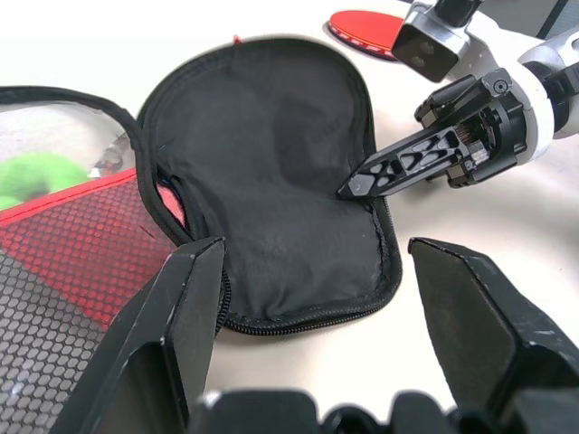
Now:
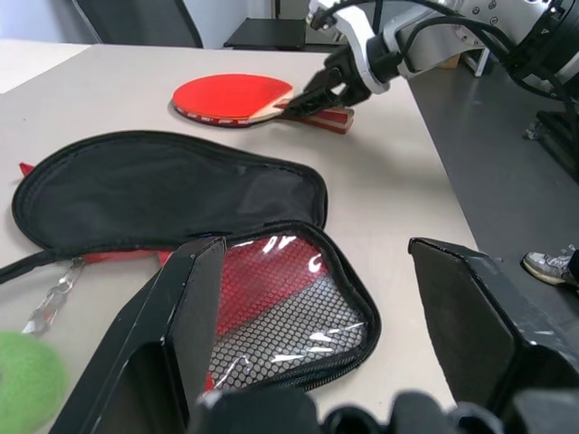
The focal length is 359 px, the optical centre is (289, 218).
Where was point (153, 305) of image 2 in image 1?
on the gripper
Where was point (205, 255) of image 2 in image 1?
on the gripper
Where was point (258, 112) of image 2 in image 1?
hidden
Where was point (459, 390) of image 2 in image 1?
on the gripper
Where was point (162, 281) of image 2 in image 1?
on the gripper
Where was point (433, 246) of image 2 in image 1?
on the gripper
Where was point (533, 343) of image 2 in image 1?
on the gripper
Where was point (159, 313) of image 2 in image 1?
on the gripper
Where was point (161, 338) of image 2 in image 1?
on the gripper
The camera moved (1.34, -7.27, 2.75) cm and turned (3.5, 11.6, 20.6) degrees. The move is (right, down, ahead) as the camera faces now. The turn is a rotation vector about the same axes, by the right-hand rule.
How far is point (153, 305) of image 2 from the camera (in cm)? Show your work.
Match in image 1: it moves with the camera, so can't triangulate
Depth ≈ 6.5 cm
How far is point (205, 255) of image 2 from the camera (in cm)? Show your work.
Match in image 1: it moves with the camera, so can't triangulate
Depth ≈ 8.2 cm
